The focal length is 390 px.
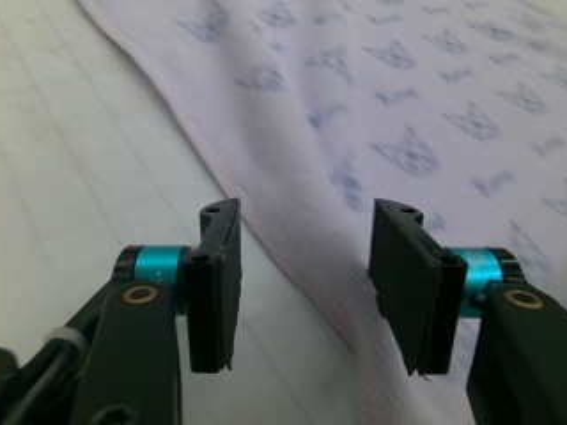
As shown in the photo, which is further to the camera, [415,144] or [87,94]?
[415,144]

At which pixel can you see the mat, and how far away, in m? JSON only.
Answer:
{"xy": [7, 151], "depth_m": 0.128}

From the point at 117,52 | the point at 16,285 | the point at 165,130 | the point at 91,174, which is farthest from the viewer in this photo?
the point at 117,52

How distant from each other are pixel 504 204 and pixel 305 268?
0.378 ft

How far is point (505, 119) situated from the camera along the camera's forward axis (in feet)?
0.715

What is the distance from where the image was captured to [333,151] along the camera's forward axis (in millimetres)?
168

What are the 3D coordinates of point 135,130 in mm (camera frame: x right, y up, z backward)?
(-58, 32, -148)

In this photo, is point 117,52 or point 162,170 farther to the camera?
point 117,52

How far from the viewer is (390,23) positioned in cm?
25.2

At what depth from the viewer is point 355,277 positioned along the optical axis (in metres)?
0.110

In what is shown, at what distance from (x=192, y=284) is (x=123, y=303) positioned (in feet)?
0.040

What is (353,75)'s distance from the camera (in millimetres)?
207

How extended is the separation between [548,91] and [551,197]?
10.2 centimetres

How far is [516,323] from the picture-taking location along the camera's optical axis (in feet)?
0.208

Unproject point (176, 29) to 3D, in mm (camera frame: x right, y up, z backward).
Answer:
(-55, 93, -193)

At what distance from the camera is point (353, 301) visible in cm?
10.4

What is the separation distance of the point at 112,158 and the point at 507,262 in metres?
0.125

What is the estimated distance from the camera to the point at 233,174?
137 mm

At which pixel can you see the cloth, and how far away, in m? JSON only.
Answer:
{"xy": [426, 133], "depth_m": 0.193}
